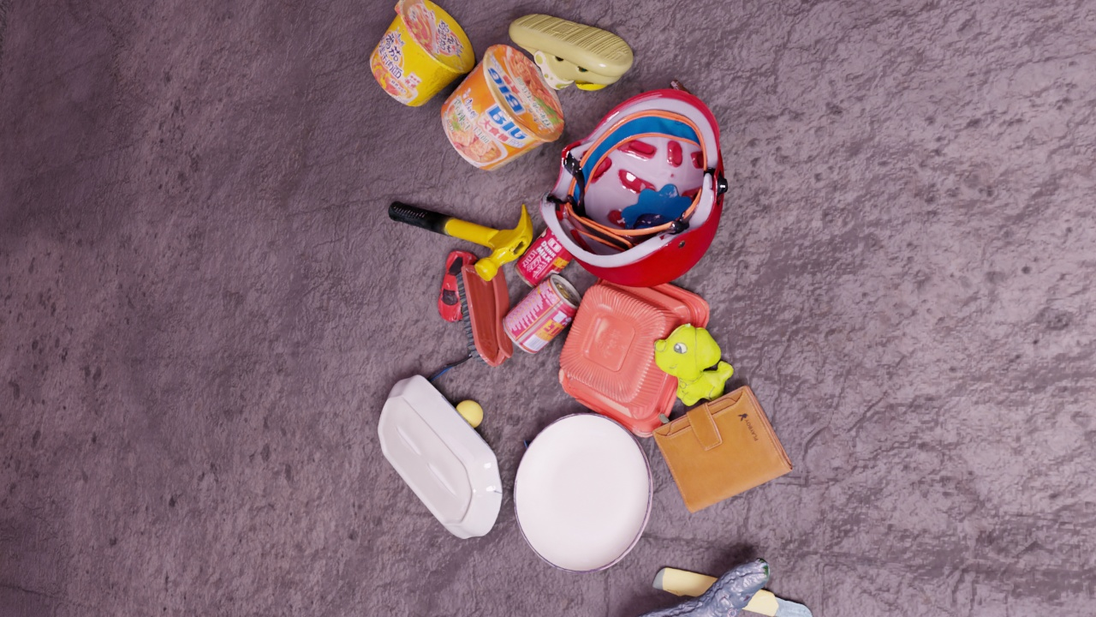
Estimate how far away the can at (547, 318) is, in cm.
104.2
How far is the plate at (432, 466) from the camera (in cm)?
110.9
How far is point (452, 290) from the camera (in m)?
1.143
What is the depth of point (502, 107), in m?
1.034
